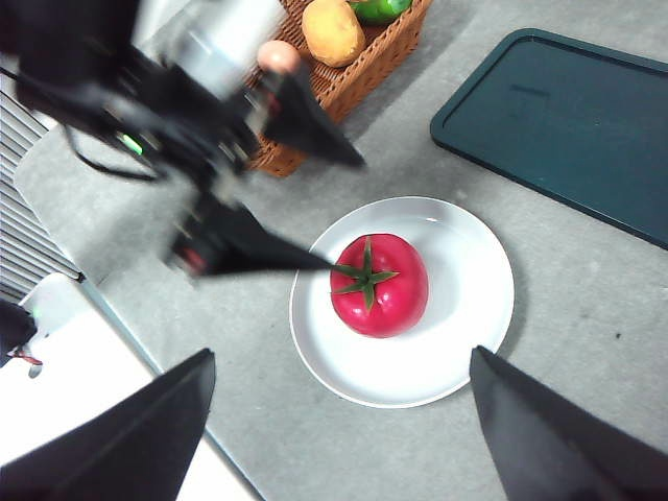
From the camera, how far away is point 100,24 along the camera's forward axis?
21.1cm

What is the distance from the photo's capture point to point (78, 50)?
21.5 centimetres

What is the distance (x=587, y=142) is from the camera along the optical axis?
1.332 feet

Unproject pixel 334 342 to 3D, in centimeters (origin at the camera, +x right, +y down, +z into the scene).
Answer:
(-0.7, 7.9, 39.5)

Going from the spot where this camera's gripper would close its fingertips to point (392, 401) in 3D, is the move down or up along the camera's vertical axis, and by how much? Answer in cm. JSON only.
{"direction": "down", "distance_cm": 8.2}

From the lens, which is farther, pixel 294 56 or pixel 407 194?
pixel 294 56

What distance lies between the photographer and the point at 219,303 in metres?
0.459

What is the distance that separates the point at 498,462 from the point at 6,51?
261 millimetres

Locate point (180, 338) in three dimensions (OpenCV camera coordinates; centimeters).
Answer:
(-15.6, 8.6, 45.4)

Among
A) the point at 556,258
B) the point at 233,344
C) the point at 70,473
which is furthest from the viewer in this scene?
the point at 233,344

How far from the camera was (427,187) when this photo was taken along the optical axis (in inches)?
17.46

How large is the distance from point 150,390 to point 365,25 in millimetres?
533

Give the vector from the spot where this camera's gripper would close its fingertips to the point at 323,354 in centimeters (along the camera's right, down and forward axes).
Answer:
(-1.7, 5.8, 26.6)

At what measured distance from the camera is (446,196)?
43.2 cm

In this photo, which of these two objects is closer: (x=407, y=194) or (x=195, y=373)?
(x=195, y=373)

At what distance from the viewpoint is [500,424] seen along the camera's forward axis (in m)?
0.102

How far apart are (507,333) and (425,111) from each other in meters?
0.249

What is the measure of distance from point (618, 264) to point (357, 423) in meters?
0.230

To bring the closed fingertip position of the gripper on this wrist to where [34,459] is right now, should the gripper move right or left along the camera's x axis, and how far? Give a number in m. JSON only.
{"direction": "left", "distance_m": 0.049}

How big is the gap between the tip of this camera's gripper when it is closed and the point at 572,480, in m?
0.059

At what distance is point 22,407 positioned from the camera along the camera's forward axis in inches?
18.92

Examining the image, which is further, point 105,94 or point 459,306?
point 459,306

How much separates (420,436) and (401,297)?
0.102 meters

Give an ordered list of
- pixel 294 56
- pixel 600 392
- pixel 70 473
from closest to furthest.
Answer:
pixel 70 473, pixel 600 392, pixel 294 56

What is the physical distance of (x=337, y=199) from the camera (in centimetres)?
47.2

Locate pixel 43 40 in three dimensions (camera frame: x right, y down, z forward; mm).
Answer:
(-134, -94, 210)

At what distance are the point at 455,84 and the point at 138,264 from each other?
1.288 ft
